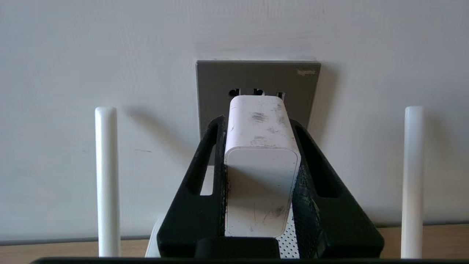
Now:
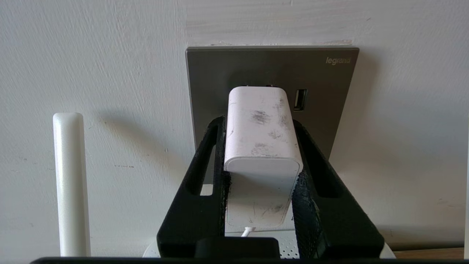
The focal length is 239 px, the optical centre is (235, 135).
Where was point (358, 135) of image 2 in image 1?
[326, 129]
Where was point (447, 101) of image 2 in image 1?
[392, 103]
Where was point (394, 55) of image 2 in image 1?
[348, 69]
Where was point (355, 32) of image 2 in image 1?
[319, 52]
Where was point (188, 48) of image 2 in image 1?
[197, 61]
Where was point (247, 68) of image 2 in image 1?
[240, 76]
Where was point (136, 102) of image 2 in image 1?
[156, 100]
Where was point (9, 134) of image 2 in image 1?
[58, 123]
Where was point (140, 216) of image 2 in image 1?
[153, 194]
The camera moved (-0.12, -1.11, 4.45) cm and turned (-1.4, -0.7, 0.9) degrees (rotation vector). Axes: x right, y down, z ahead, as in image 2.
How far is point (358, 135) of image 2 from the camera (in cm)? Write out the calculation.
Match in image 1: (326, 129)
Lens distortion: small
Corrected for the turn = (326, 129) rotated by (1.4, 0.7, -0.9) degrees = (329, 122)
Disparity in x = 329 - 358 = -29 px
Pixels from centre = 329 - 235 = 94 px
Depth = (focal length * move right - pixels from centre * move ahead) / disparity = (239 * (-0.12) - 94 * 4.45) / (-29) = (-28.68 - 418.3) / (-29) = -446.98 / (-29) = 15.4 cm
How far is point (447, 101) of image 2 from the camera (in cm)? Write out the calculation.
Match in image 1: (392, 103)
Lens distortion: small
Corrected for the turn = (392, 103) rotated by (1.4, 0.7, -0.9) degrees = (396, 94)
Disparity in x = 396 - 447 = -51 px
Pixels from centre = 396 - 235 = 161 px
Depth = (focal length * move right - pixels from centre * move ahead) / disparity = (239 * (-0.12) - 161 * 4.45) / (-51) = (-28.68 - 716.45) / (-51) = -745.13 / (-51) = 14.6 cm
